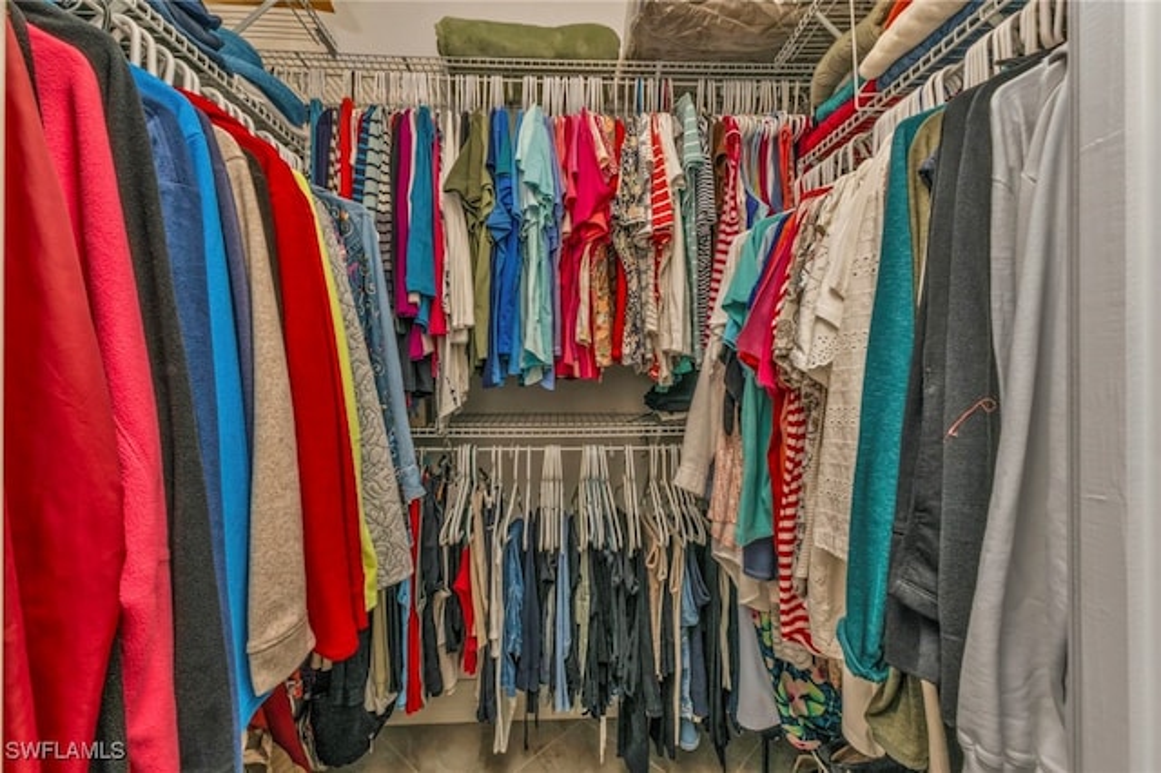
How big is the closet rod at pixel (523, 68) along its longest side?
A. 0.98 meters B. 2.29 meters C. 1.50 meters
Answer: C
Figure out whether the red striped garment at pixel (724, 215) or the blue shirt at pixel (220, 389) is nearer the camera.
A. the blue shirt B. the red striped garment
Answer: A
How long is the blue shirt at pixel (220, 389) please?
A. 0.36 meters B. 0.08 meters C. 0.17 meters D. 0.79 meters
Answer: D
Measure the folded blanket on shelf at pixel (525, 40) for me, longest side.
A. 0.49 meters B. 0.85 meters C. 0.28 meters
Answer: A
